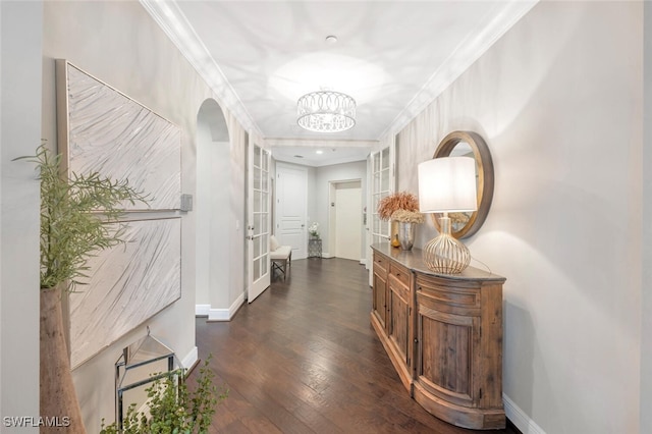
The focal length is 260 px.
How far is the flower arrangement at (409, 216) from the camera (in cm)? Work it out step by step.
Edges: (391, 215), (424, 219)
True size: about 33.5 cm
Apparent size = sqrt((424 - 391)^2 + (219 - 215)^2) = 33 px
Distance from the camera = focal length * true size / apparent size = 260 * 33.5 / 33 = 263.9 cm
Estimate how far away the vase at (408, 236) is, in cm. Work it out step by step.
Edges: (407, 222), (405, 250)
True size: about 29.9 cm
Apparent size = sqrt((407 - 405)^2 + (250 - 222)^2) = 28 px
Distance from the camera = focal length * true size / apparent size = 260 * 29.9 / 28 = 277.6 cm
